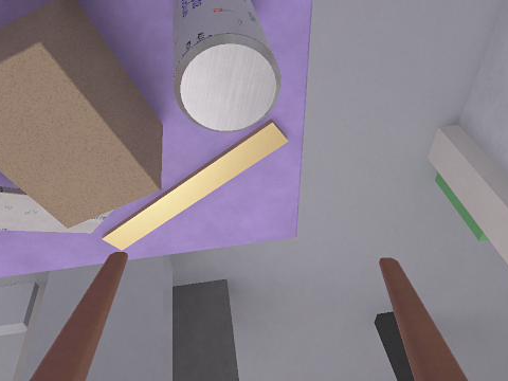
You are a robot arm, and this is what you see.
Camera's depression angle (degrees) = 46
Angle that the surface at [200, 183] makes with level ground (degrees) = 0
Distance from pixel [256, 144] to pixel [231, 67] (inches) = 7
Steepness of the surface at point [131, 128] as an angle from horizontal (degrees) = 90
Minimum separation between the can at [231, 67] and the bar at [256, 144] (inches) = 3
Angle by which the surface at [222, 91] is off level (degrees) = 0
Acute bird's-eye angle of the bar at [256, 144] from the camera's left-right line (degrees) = 35
